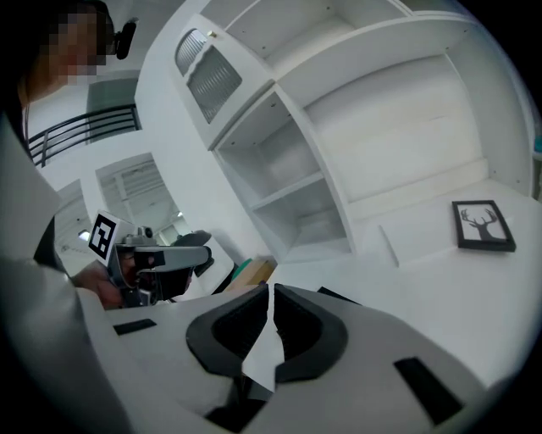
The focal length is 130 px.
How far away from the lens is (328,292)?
10.50 inches

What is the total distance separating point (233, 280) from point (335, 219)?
0.685 m

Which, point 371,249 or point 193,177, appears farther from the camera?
point 193,177

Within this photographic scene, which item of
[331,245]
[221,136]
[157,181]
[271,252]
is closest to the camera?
[221,136]

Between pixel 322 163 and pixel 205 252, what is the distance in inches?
11.35

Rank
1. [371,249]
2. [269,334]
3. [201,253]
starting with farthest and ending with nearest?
[371,249] > [269,334] > [201,253]

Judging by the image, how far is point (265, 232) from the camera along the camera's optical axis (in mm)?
465

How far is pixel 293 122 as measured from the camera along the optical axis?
17.40 inches

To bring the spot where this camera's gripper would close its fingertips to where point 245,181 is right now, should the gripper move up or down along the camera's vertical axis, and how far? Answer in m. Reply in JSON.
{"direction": "up", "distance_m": 0.192}

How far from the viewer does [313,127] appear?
1.403 ft

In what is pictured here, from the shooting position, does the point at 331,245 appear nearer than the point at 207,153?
Yes

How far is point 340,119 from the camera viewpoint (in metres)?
0.371

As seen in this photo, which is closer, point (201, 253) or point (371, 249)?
point (201, 253)

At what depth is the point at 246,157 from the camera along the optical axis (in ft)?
1.607

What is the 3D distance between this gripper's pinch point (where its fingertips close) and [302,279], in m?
0.311

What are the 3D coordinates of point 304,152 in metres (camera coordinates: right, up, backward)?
(0.138, 0.279, -0.483)

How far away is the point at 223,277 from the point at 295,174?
0.828 metres

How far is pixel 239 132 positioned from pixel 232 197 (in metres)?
0.512

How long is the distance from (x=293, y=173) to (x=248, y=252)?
2.373ft

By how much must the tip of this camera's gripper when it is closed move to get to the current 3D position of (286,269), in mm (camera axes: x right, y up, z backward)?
(65, -129, -348)

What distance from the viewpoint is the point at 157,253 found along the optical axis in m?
0.129

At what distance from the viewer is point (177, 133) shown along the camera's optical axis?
82.1cm

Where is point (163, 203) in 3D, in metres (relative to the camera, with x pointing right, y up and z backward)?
(-2.954, 0.468, -2.923)

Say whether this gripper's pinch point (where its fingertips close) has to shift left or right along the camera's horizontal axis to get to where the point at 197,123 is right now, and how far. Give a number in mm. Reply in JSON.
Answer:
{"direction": "left", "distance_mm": 252}

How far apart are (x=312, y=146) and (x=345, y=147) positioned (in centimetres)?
26.7

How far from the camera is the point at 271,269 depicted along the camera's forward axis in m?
0.797

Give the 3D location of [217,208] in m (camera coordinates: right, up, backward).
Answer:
(-0.425, 0.087, -0.969)
